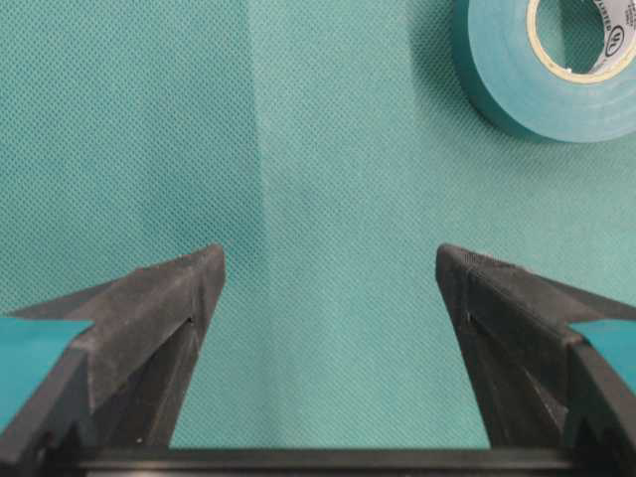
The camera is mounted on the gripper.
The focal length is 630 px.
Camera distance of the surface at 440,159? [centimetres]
21.0
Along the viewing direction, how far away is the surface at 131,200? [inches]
7.9
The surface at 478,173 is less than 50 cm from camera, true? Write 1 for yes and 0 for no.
1
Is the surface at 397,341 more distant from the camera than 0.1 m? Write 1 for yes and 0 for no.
1
